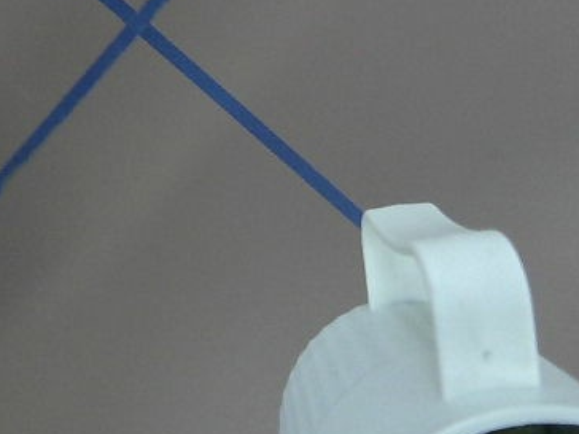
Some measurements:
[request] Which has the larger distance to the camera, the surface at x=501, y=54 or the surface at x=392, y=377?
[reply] the surface at x=501, y=54
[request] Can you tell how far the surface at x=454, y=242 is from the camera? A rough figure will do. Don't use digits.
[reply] one hundred fifty millimetres
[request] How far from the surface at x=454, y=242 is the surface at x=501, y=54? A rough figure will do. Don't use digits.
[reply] three hundred forty-seven millimetres
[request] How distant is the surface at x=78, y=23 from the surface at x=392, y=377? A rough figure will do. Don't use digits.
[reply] three hundred fifty-eight millimetres
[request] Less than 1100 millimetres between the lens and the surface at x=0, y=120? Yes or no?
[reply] yes
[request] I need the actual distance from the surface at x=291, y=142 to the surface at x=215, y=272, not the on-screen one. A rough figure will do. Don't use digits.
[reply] one hundred millimetres
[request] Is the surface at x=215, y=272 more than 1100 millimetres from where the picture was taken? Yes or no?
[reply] no
